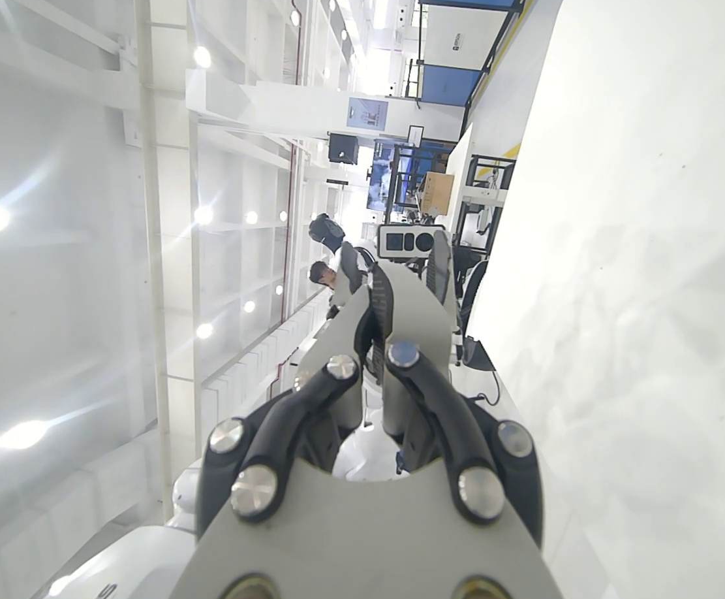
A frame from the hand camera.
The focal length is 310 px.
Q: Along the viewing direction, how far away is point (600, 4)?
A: About 31 cm.
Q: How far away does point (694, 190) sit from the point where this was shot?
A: About 17 cm from the camera.
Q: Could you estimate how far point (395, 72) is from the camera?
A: Somewhere near 546 cm.
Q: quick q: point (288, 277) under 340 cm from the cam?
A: no
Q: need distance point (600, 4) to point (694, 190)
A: About 31 cm apart.
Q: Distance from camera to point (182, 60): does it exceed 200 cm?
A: yes
